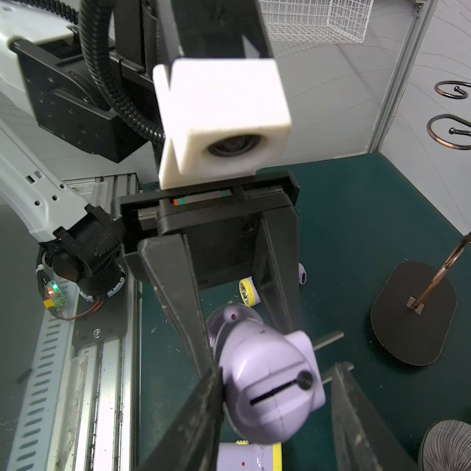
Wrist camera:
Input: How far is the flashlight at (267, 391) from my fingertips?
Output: 0.006 m.
